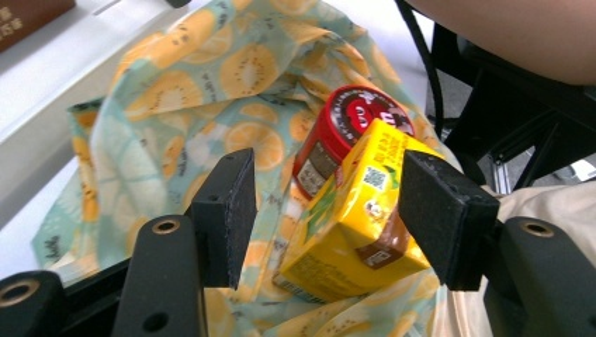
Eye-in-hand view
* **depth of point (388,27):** 16.5 inches
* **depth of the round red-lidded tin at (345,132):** 7.3 inches
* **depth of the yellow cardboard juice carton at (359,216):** 4.6 inches
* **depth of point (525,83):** 13.6 inches
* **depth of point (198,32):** 5.4 inches
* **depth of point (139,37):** 8.9 inches
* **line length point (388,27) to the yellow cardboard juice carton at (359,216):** 15.1 inches
